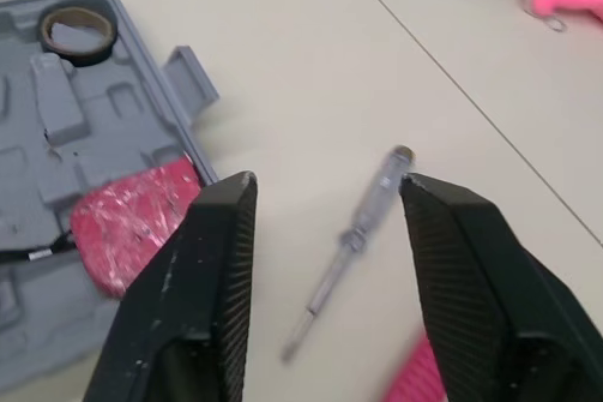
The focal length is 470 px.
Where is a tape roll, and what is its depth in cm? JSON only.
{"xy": [78, 54], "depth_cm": 25.2}
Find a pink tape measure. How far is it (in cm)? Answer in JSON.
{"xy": [139, 221], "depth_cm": 20.1}
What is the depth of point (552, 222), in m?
0.267
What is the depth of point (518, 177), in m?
0.282
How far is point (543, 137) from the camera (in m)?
0.303
